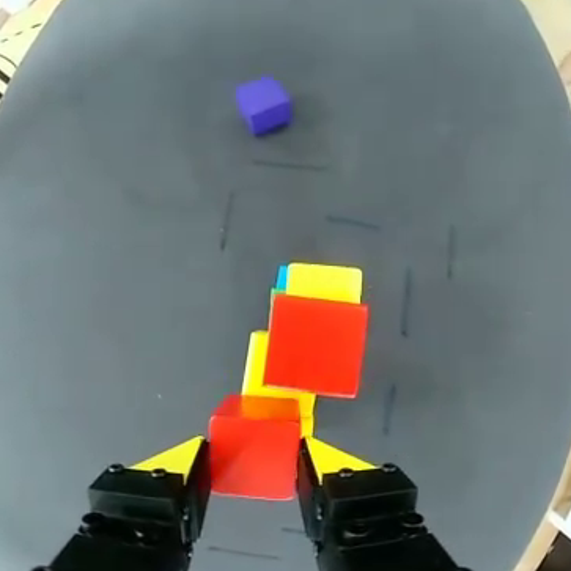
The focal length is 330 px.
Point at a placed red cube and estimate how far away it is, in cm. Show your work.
Pixel: (252, 430)
Edges: (209, 447), (298, 447)
Size in the image = 298 - 209 = 89 px
Real size: about 2.7 cm
Distance from the camera = focal length * real size / size in the image = 330 * 2.7 / 89 = 10.0 cm
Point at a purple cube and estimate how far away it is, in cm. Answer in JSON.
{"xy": [263, 103], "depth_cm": 19.1}
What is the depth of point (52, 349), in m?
0.235
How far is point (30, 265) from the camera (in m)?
0.236
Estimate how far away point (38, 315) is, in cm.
23.6
